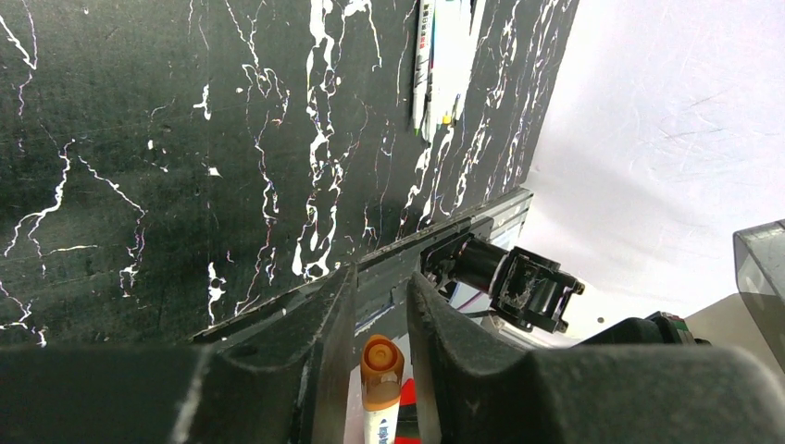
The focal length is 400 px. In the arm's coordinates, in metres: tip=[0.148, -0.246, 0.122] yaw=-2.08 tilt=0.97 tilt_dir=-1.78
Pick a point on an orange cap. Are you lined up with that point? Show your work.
Orange cap: at (382, 356)
Where the gripper would land if lowered straight down: (206, 188)
Gap right in the picture: about -0.022 m (as if seen from straight overhead; perspective puts the point's pixel right of the landing spot)
Gap up in the picture: about -0.009 m
Picture right, in the arm's axes = (cos(yaw), sin(yaw)) = (cos(-2.08), sin(-2.08)) = (-0.487, -0.873)
Picture up, in the arm's axes = (-sin(yaw), cos(yaw)) = (0.873, -0.487)
Move = gap right * picture right + gap up * picture up = -0.022 * (-0.487, -0.873) + (-0.009) * (0.873, -0.487) = (0.003, 0.024) m
Target = tip + move = (0.148, -0.246) + (0.003, 0.024) = (0.151, -0.222) m
Length of the move = sqrt(0.003^2 + 0.024^2) = 0.024 m
Lined up (within 0.02 m)? 0.024 >= 0.02, so no
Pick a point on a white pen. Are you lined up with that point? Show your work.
White pen: at (417, 78)
Where the gripper would land if lowered straight down: (206, 188)
Gap right in the picture: about 0.186 m
Gap up in the picture: about 0.012 m
Picture right, in the arm's axes = (cos(yaw), sin(yaw)) = (cos(-2.08), sin(-2.08)) = (-0.487, -0.873)
Picture up, in the arm's axes = (-sin(yaw), cos(yaw)) = (0.873, -0.487)
Move = gap right * picture right + gap up * picture up = 0.186 * (-0.487, -0.873) + 0.012 * (0.873, -0.487) = (-0.080, -0.168) m
Target = tip + move = (0.148, -0.246) + (-0.080, -0.168) = (0.068, -0.414) m
Length of the move = sqrt((-0.080)^2 + (-0.168)^2) = 0.186 m
Lined up (within 0.02 m)? 0.186 >= 0.02, so no
